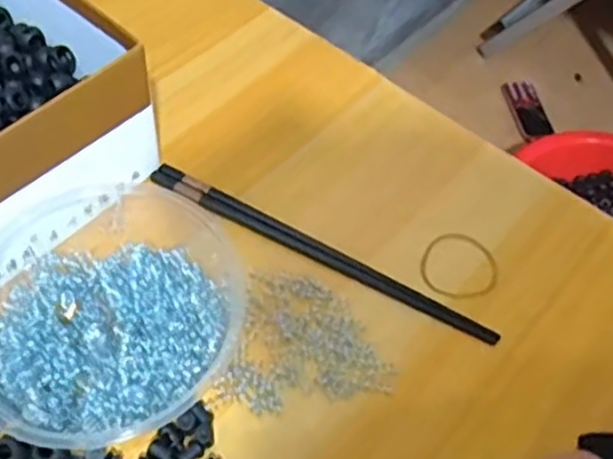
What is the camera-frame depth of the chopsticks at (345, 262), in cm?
44.4
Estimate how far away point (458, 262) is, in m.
0.443
